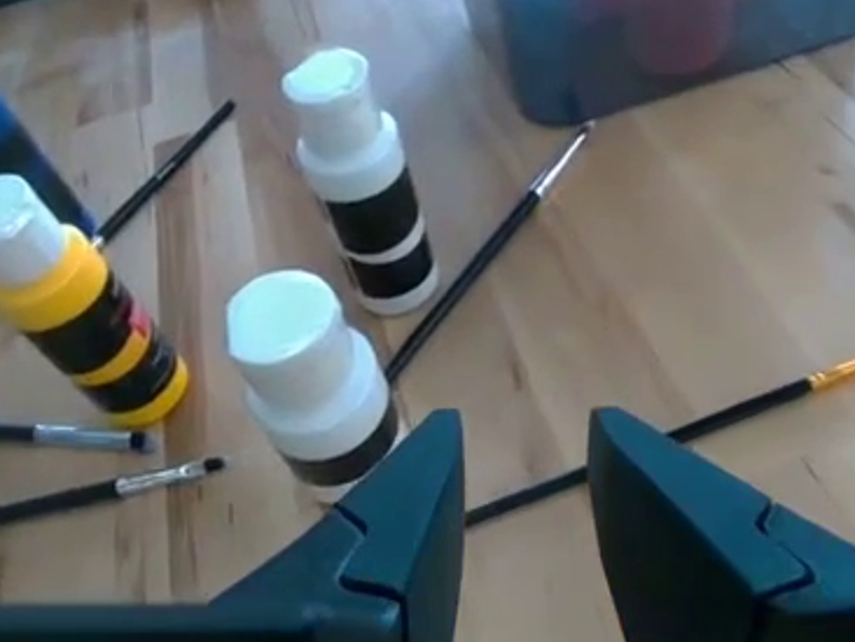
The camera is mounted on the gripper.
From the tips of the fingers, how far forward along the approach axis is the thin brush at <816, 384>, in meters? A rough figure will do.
0.12
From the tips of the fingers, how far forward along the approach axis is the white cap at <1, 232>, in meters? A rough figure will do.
0.11
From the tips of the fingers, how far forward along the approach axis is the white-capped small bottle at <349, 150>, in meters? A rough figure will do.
0.14
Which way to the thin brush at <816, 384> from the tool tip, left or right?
right
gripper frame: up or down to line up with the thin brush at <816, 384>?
down
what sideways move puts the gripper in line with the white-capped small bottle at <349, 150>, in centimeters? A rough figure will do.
left 5
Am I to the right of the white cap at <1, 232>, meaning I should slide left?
yes
